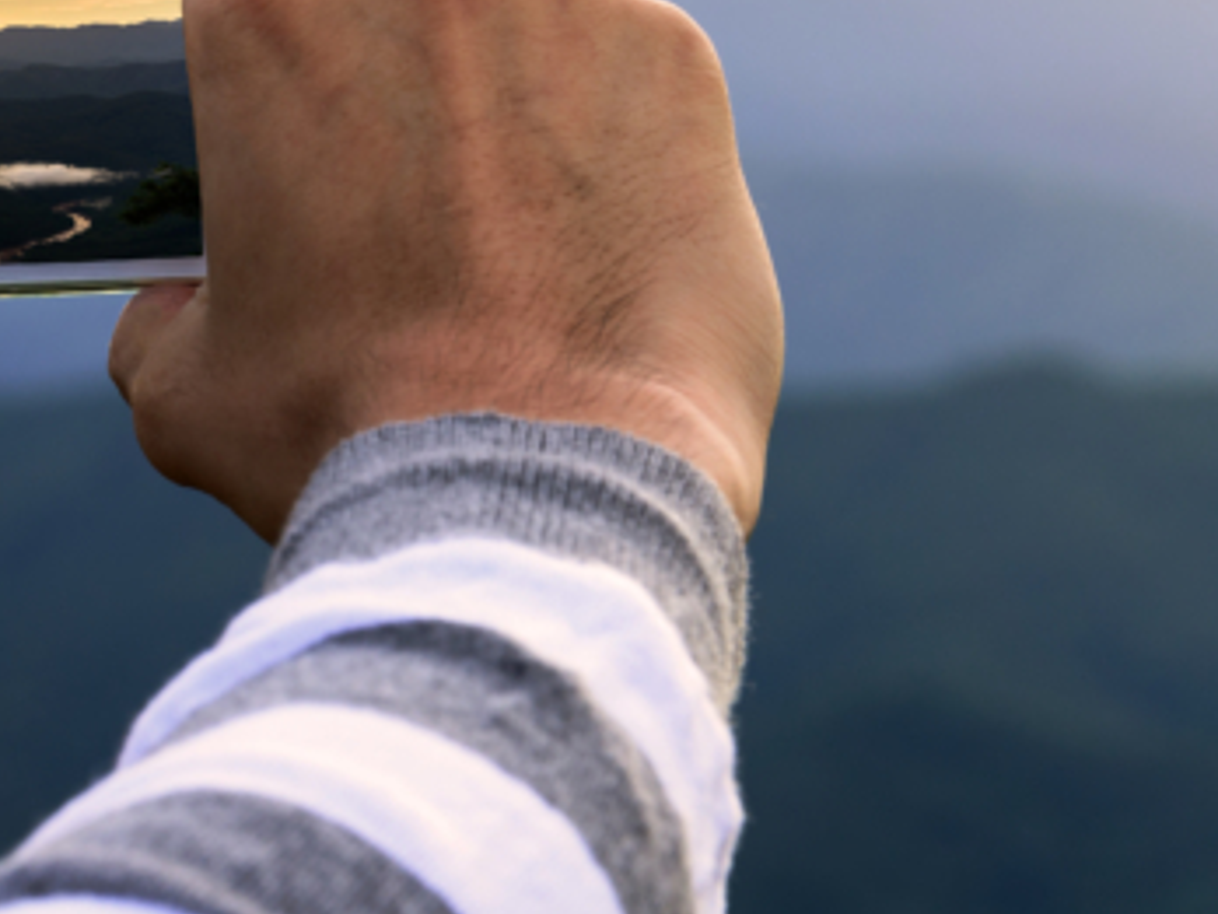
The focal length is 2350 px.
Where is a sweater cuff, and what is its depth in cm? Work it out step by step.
Position in the image: (537, 513)
Opposite edges: (316, 471), (747, 558)
Apparent span = sqrt((747 - 316)^2 + (558 - 471)^2) = 440 px
True span ≈ 7.0 cm
Distance = focal length * true span / apparent span = 2350 * 7.0 / 440 = 37.4 cm
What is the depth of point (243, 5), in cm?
44.3
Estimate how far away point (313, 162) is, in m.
0.428
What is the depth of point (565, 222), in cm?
42.4
